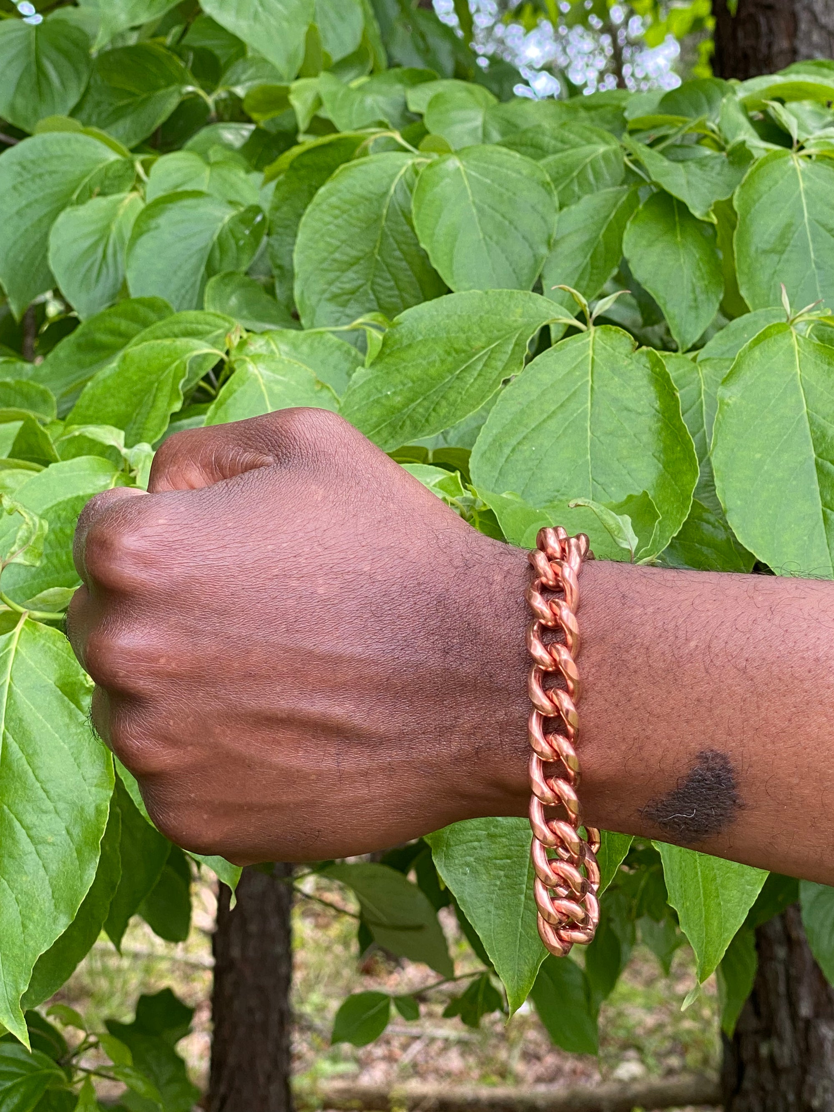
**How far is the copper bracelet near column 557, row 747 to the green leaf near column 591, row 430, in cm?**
~10.3cm

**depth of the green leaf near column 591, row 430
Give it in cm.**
Maybe 41.8cm.

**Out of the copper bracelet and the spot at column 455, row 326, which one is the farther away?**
That's the spot at column 455, row 326.

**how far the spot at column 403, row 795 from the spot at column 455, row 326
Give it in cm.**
Estimated: 13.9cm.

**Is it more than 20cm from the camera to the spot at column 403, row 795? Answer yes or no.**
Yes

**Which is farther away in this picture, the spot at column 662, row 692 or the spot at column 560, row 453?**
the spot at column 560, row 453

